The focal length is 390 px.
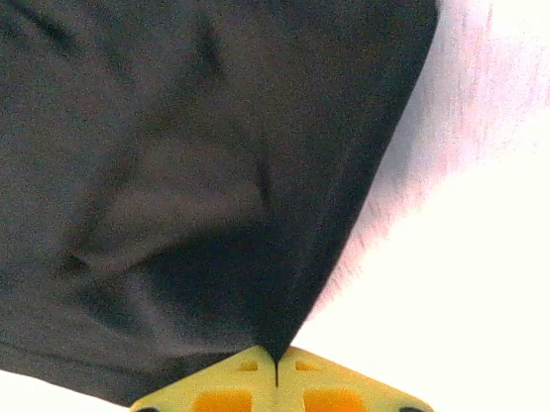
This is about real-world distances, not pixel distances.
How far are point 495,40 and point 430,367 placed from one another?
0.508 feet

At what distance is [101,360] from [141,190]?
0.413 feet

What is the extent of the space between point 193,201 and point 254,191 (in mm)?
35

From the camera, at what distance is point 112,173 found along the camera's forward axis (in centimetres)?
22.9

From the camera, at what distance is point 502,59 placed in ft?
0.576

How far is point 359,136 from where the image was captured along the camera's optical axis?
0.613 feet

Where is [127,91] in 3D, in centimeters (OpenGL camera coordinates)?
(-8.2, 6.4, -21.7)

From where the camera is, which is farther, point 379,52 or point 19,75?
point 19,75

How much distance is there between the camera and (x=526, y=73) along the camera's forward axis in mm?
172

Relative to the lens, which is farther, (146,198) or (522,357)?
(146,198)

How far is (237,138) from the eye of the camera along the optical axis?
211 millimetres

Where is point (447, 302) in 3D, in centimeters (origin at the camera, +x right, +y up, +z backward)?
(8.2, -4.6, -18.2)

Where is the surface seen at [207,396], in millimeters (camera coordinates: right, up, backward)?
(-12, -35, -70)

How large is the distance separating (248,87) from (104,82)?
0.283ft

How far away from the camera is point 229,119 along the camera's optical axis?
21.1 centimetres

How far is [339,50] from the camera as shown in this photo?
0.618 ft

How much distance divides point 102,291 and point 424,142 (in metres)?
0.211

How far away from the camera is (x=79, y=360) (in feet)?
0.868

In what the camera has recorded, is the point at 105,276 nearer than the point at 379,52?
No

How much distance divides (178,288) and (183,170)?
6.8cm

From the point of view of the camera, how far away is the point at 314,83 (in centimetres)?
19.3
